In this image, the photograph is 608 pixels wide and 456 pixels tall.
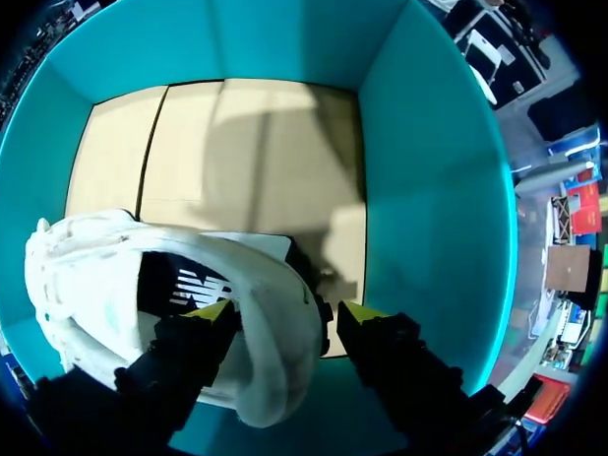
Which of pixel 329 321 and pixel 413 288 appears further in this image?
pixel 329 321

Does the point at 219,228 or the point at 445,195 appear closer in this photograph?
the point at 445,195

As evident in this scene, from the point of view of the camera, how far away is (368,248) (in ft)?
0.575

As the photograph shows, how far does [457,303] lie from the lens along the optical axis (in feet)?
0.241

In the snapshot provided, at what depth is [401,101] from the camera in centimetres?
11.7

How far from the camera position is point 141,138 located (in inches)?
5.94

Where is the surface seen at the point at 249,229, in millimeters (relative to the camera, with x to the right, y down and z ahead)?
(-44, 2, 164)

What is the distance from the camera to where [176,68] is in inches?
5.30

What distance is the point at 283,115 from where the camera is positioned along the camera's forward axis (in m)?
0.177

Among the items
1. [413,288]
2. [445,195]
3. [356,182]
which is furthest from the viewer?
[356,182]

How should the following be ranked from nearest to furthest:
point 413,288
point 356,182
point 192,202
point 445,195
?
point 445,195
point 413,288
point 192,202
point 356,182

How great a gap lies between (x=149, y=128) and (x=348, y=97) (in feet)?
0.708

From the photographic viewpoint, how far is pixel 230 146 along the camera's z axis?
6.57 inches

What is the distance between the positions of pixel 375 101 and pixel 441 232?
0.132 m

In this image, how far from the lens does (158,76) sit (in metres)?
0.137

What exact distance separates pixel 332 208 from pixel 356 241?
0.119 feet

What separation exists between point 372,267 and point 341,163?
0.095m

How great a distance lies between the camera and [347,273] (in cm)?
17.5

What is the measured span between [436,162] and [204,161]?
0.176 m

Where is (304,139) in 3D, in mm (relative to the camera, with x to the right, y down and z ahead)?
(1, -81, 178)

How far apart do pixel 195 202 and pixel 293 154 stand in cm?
9.5

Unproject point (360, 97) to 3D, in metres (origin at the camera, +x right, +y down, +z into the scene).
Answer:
(0.061, -0.138, 0.183)

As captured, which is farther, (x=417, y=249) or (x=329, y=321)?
(x=329, y=321)
